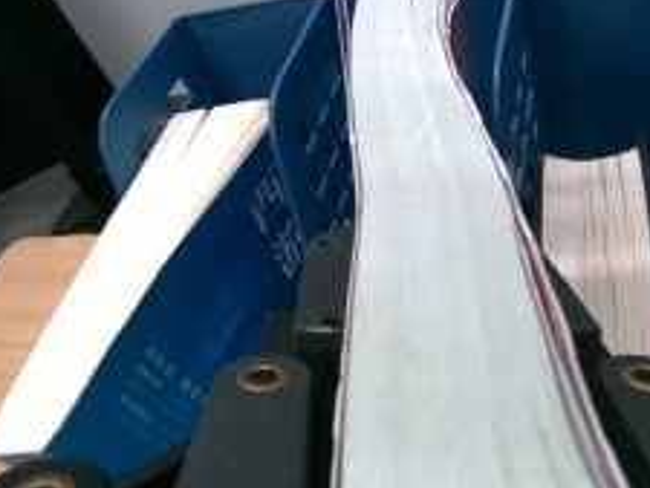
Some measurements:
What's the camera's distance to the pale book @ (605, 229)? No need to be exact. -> about 22 cm
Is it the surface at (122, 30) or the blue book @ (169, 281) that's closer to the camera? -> the blue book @ (169, 281)
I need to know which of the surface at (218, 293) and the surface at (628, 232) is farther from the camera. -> the surface at (218, 293)
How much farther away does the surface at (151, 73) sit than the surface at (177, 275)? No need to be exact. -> about 5 cm
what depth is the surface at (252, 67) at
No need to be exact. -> about 32 cm
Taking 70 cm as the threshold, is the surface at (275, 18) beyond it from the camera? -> no
